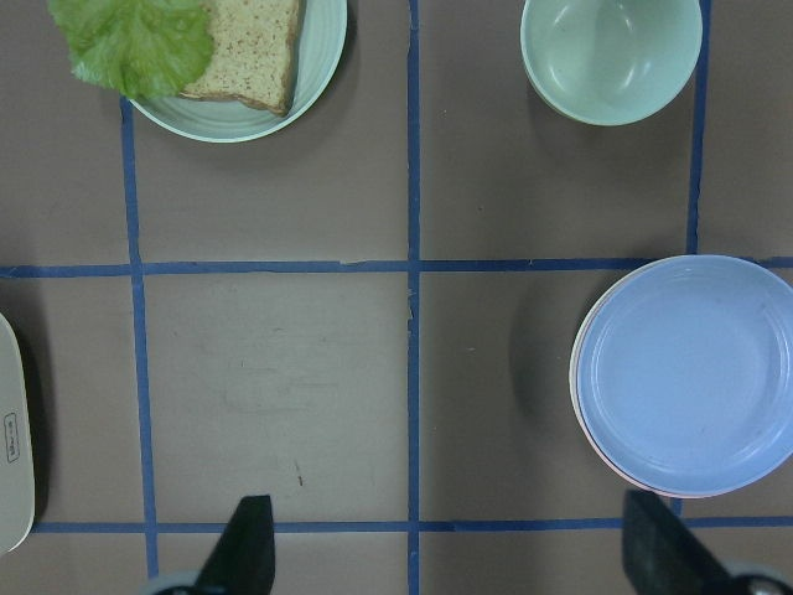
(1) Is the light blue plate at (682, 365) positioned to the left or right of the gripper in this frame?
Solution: Going by the photo, right.
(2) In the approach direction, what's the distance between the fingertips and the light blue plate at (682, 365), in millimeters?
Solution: 343mm forward.
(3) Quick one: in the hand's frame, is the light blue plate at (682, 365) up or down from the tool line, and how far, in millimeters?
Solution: The TCP, moving up or down in the end effector's frame to center on the light blue plate at (682, 365), needs to go 38mm down.
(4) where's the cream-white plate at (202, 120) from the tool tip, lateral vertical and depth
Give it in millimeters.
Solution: Shift 178mm to the left, 169mm up and 335mm forward.
